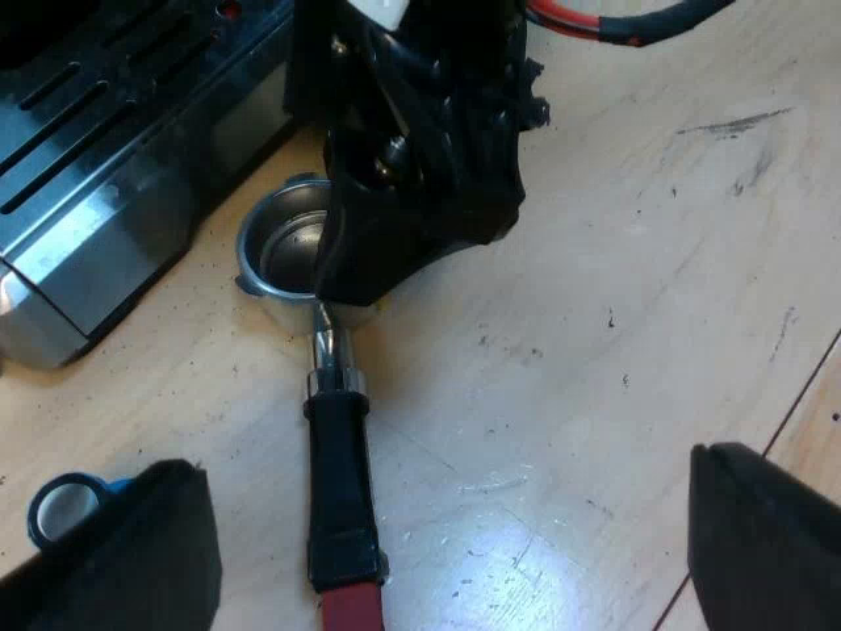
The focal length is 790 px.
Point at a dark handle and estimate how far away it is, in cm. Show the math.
Position in the image: (346, 558)
Opposite edges: (336, 391), (347, 584)
Size in pixels = √((347 − 336)² + (584 − 391)²) = 193 px
Physical size ≈ 7.0 cm
Distance = focal length × physical size ÷ size in pixels = 790 × 7.0 ÷ 193 = 28.7 cm
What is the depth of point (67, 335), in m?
0.306
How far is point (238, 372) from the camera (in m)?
0.329
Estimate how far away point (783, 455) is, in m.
0.327
